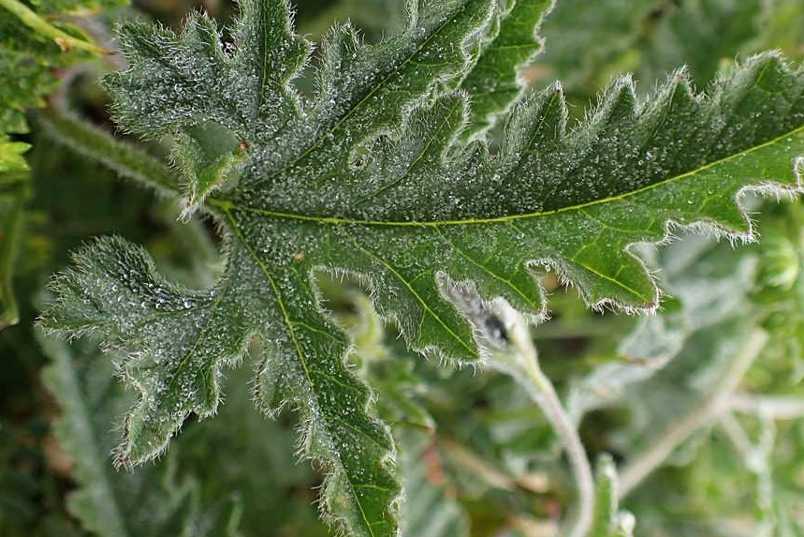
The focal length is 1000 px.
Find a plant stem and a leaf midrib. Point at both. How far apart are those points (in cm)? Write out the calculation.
Plant stem: pixel (553, 416), depth ≈ 7.8 cm
Leaf midrib: pixel (592, 201), depth ≈ 6.4 cm
Difference across the image ≈ 1.6 cm
Depth difference = 7.8 - 6.4 = 1.4 cm
Total distance = √(difference across the image² + depth difference²) = √(1.6² + 1.4²) = 2.1 cm
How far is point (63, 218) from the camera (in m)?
0.098
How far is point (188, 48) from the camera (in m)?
0.064
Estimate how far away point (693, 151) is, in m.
0.063
